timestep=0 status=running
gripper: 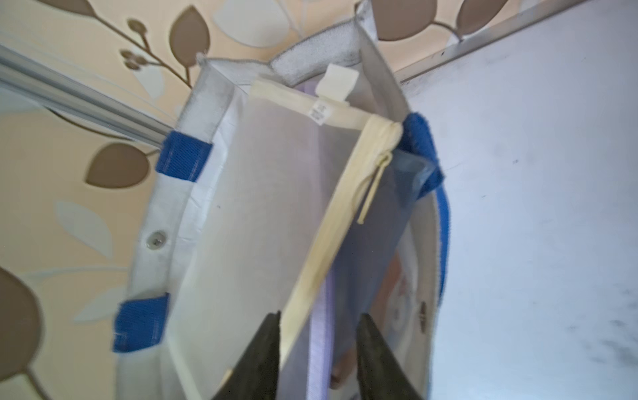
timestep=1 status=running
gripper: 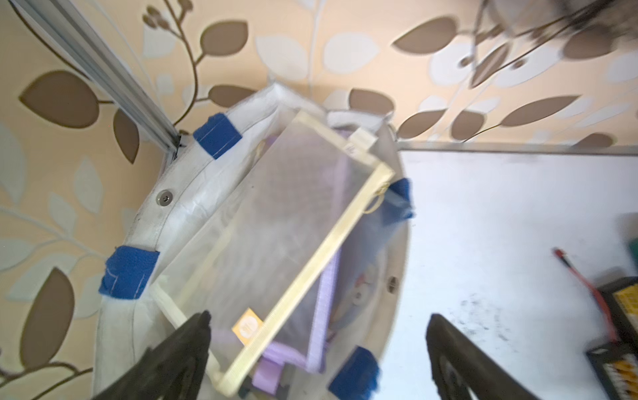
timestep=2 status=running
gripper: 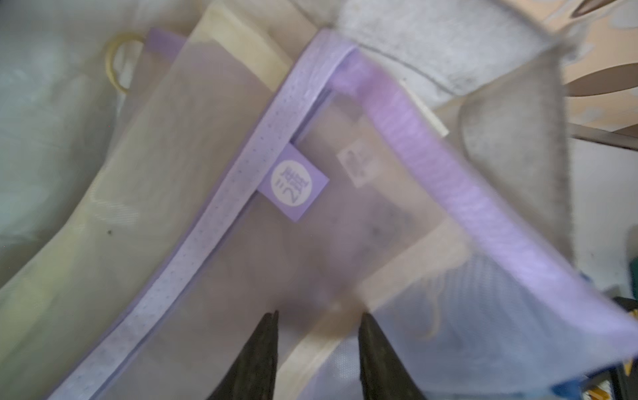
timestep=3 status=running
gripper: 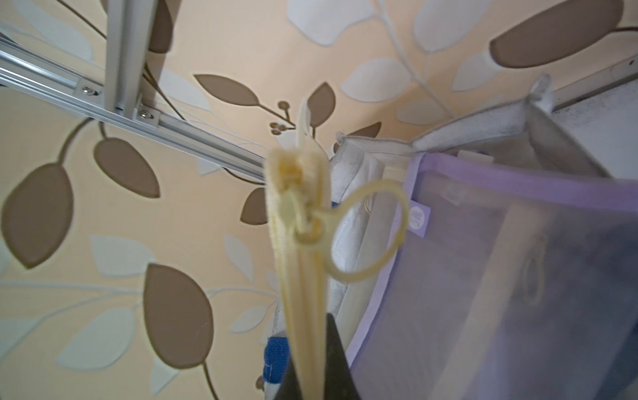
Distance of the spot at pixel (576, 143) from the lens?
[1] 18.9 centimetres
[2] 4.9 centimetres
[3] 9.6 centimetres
[3] 9.6 centimetres
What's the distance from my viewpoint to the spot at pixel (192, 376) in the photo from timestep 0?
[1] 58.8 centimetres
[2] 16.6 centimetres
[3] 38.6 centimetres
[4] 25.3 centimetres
[2] 16.6 centimetres
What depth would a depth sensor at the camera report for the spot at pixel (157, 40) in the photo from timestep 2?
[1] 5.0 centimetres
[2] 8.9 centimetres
[2] 8.9 centimetres
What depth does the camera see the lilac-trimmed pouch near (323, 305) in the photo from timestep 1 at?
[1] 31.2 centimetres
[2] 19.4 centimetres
[2] 19.4 centimetres
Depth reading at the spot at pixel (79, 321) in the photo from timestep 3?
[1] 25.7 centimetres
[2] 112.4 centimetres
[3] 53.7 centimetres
[1] 25.7 centimetres
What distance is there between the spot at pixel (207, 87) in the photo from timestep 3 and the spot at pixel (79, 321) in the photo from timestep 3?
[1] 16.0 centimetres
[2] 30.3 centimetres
[2] 30.3 centimetres
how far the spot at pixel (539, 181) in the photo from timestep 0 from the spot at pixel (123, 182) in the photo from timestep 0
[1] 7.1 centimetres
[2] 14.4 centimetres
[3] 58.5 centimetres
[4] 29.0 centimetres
[3] 58.5 centimetres
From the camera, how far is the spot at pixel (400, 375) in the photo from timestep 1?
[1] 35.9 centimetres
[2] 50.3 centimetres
[1] 35.9 centimetres
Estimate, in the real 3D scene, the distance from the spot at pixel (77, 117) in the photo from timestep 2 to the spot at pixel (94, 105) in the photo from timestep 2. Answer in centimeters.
0.8 centimetres.
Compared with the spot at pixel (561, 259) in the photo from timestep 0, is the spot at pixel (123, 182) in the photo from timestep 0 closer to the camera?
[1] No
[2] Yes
[1] No
